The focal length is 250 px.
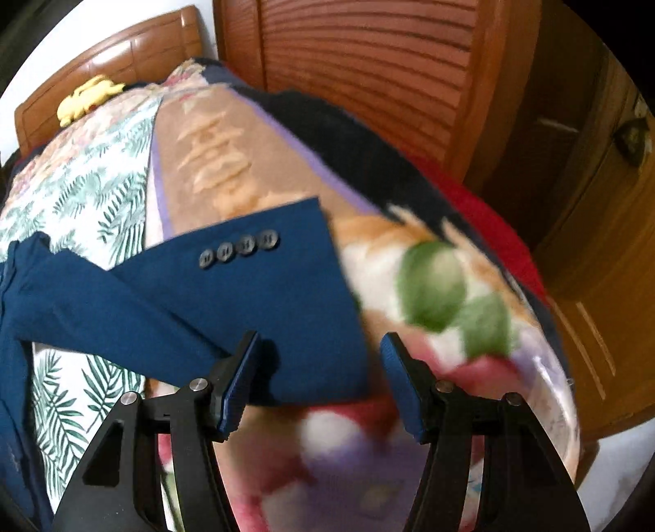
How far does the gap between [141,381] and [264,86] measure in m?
0.795

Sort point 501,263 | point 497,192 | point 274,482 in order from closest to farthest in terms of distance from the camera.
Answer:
1. point 274,482
2. point 501,263
3. point 497,192

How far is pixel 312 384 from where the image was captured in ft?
0.363

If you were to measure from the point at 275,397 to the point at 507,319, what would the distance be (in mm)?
142

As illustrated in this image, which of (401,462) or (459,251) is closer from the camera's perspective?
(401,462)

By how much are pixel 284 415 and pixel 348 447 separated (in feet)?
0.112

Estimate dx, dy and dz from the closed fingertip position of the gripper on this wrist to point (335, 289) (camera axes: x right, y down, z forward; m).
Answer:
(0.007, -0.027, 0.010)

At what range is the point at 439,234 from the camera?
0.168m

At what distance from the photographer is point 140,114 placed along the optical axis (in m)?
0.391

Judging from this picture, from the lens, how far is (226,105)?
290mm

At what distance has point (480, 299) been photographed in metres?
0.134

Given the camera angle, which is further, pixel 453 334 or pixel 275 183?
pixel 275 183

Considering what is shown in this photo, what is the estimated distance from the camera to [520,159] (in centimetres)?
17.6

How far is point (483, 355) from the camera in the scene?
0.109m

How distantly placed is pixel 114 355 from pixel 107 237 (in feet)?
0.574

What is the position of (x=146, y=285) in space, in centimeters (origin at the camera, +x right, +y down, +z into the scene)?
(-13.0, 1.0, 15.6)

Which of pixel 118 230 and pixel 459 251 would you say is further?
pixel 118 230

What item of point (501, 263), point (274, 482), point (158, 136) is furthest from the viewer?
point (158, 136)

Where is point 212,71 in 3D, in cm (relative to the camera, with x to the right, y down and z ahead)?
(-46.7, -86.4, 75.7)

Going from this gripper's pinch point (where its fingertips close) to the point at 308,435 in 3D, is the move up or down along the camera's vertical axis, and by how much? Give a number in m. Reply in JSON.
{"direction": "down", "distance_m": 0.039}

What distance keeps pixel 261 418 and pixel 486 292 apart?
151 millimetres

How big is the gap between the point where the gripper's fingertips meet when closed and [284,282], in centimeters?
4.0

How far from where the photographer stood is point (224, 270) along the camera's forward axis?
15.5 cm

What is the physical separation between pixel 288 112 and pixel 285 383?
29.8 cm

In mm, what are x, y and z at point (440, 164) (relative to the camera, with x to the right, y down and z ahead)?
(141, -125, 252)

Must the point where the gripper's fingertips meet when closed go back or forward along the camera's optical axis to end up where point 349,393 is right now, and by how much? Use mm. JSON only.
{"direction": "back", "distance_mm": 22}

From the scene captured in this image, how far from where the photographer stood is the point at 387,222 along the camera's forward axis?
0.555ft
